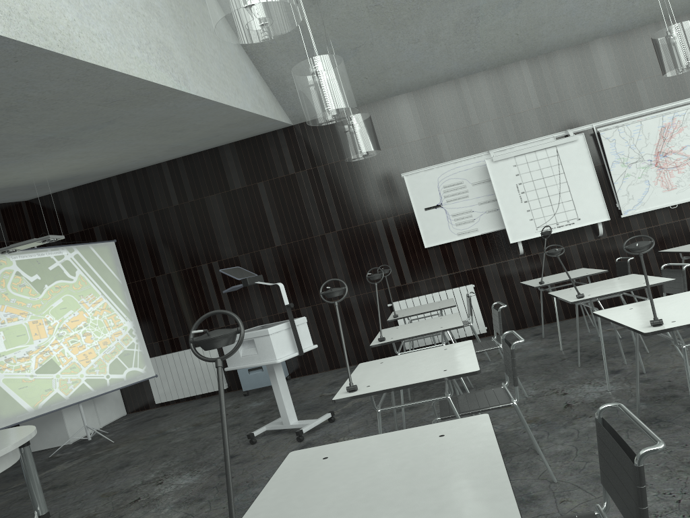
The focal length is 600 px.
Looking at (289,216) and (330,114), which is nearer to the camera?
(330,114)

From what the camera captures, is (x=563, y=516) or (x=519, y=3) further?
(x=519, y=3)

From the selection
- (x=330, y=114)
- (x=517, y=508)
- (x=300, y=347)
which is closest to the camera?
(x=517, y=508)

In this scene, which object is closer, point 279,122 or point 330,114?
point 330,114

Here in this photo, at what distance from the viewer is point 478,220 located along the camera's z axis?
751cm

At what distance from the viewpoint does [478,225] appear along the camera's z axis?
24.7 feet

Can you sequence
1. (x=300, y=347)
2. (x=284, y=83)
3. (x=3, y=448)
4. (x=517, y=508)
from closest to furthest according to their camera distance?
(x=517, y=508)
(x=3, y=448)
(x=300, y=347)
(x=284, y=83)

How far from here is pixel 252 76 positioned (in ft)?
20.9

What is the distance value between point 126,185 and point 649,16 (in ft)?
23.0

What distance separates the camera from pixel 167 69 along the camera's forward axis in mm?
3917

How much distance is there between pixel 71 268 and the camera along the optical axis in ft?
23.0

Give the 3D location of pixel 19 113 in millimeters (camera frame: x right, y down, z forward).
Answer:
(-1911, -852, 3505)

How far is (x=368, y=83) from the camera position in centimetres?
736

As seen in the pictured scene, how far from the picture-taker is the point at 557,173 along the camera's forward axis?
719cm

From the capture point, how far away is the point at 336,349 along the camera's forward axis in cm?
787

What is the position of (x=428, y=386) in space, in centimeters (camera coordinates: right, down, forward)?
(78, 119, 558)

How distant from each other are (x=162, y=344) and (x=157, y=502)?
4352mm

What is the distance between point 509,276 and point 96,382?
511 centimetres

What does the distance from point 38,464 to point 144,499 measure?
288cm

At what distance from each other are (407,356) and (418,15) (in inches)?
170

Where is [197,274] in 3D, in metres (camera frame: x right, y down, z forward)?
(-2.01, 0.21, 8.13)

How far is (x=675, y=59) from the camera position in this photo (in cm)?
518

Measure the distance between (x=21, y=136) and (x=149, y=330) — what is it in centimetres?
453
